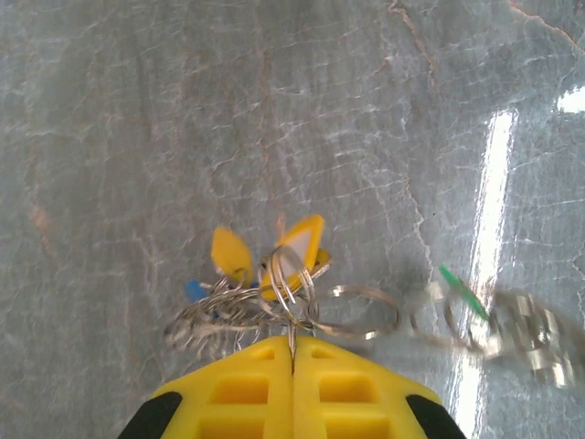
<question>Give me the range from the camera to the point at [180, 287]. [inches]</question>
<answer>9.1 inches.</answer>
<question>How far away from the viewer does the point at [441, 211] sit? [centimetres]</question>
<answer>21.7 centimetres.</answer>
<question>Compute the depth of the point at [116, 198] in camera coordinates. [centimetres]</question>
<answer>24.3 centimetres.</answer>
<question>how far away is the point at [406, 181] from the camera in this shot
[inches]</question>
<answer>8.7 inches.</answer>
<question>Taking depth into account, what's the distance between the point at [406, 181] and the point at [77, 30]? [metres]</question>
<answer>0.257 metres.</answer>
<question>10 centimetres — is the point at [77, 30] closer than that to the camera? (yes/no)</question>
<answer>No.</answer>
